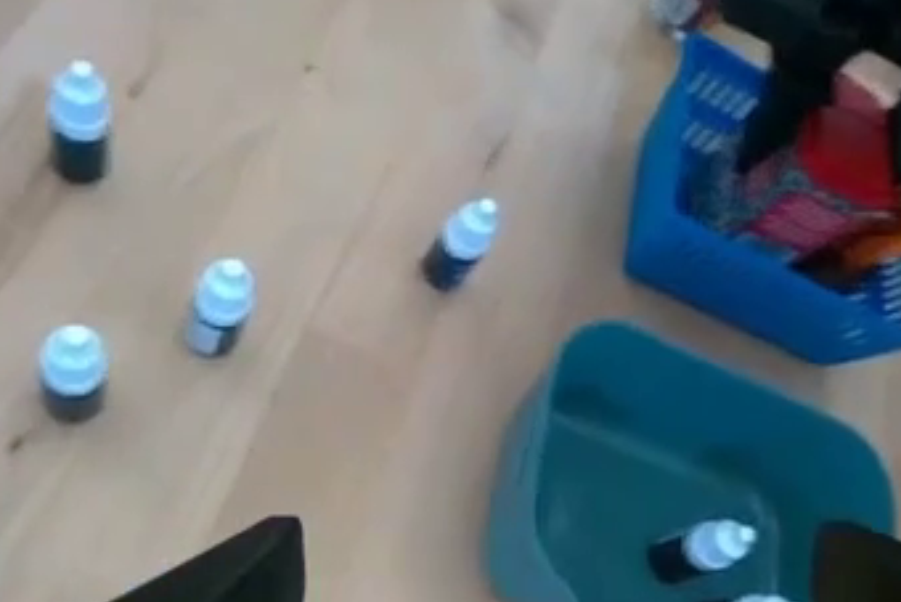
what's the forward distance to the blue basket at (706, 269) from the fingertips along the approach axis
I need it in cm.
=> Roughly 27.5 cm ahead of the tips.
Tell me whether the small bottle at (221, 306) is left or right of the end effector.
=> Left.
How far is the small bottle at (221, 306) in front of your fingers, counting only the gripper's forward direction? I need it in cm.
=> 17.2 cm from the fingertips.
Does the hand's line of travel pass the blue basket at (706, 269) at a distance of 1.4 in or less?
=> No.
